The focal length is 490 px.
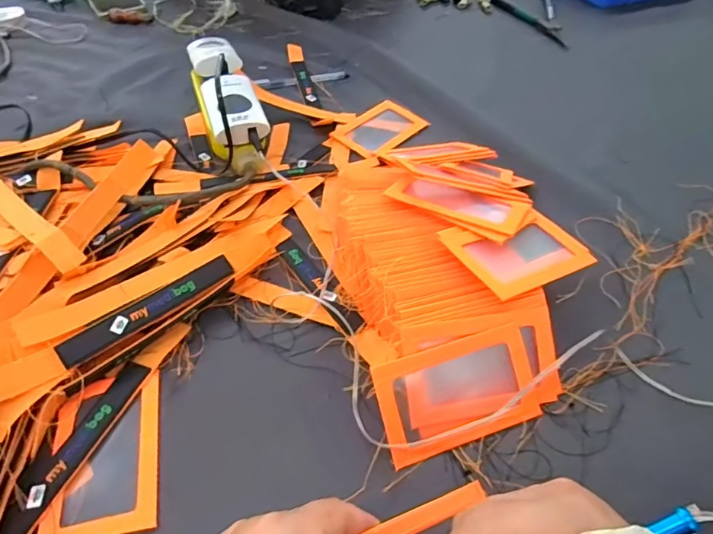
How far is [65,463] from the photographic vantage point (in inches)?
11.12

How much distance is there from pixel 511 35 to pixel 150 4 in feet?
1.872

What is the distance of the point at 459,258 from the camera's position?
0.337 meters

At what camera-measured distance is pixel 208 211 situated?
0.429m

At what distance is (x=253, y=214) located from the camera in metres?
0.438

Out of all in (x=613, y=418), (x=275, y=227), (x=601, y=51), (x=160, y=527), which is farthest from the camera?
(x=601, y=51)

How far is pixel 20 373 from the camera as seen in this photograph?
293 mm

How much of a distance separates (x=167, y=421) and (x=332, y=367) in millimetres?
115

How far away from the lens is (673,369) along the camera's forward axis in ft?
1.182

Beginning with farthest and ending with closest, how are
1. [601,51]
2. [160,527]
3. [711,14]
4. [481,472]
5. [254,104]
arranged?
[711,14] → [601,51] → [254,104] → [481,472] → [160,527]

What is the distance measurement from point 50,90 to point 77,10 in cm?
25.4

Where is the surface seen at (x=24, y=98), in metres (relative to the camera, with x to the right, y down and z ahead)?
(-0.412, -0.209, 0.581)

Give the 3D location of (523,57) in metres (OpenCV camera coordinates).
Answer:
(0.235, -0.297, 0.703)

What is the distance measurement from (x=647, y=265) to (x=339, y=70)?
17.25 inches

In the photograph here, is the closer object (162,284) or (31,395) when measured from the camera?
(31,395)

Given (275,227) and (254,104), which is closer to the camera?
(275,227)

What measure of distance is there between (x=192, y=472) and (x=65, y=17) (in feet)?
2.531

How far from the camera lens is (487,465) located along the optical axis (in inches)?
11.88

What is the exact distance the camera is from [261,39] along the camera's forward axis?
69.2 cm

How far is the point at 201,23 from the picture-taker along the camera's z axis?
74.3 centimetres

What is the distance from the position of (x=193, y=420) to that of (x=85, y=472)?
6.8 cm

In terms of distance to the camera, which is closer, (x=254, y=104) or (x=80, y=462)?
(x=80, y=462)

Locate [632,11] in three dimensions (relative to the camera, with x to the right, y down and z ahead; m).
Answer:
(0.448, -0.418, 0.820)
